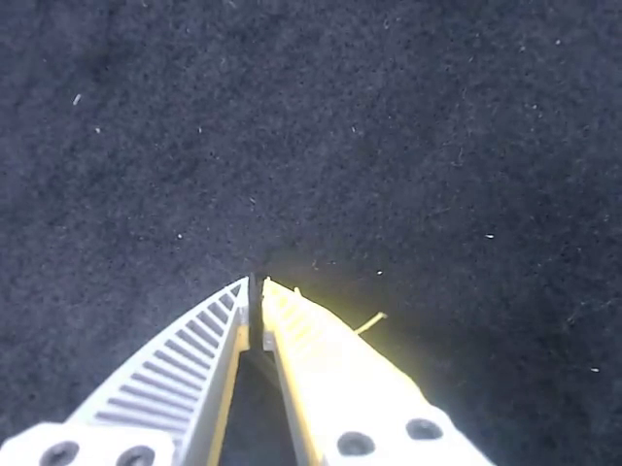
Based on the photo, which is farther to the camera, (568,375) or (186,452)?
(568,375)

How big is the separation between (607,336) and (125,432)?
0.123 meters

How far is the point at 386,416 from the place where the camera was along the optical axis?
0.244ft

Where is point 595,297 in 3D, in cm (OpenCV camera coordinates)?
(8.1, 1.9, 12.1)

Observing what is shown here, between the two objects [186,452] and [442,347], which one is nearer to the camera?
[186,452]

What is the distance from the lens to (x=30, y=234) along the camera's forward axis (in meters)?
0.122

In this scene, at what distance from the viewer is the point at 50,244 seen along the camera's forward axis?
0.398 ft

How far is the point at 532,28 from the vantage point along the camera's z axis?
0.407ft

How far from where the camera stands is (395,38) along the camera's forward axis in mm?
124

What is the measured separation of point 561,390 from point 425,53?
3.92 inches

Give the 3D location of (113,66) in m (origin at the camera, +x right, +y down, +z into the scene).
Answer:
(-0.052, -0.045, 0.123)

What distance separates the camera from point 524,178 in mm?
123

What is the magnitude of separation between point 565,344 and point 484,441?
3.4 cm

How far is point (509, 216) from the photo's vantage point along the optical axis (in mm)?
122

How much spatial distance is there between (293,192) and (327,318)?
37 mm

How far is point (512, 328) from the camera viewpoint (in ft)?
0.396

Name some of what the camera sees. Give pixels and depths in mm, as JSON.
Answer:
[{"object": "table", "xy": [389, 146], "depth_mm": 122}]
